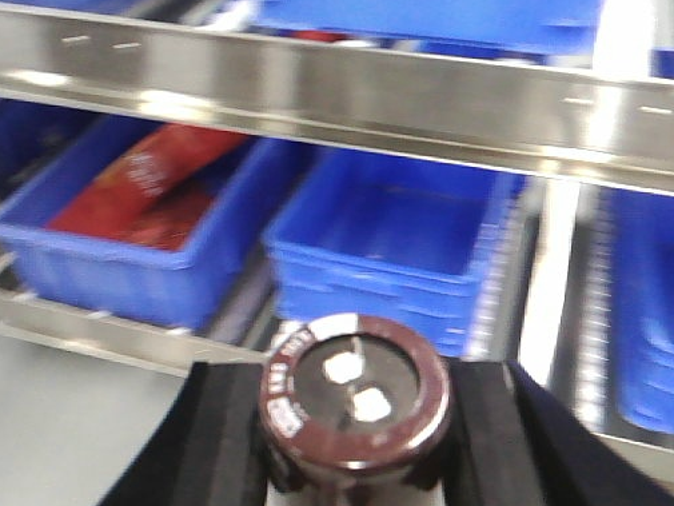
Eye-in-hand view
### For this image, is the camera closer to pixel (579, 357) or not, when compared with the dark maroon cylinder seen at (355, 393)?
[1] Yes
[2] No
[2]

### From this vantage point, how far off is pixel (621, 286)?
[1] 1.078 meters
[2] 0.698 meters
[1]

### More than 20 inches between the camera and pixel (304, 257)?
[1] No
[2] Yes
[2]

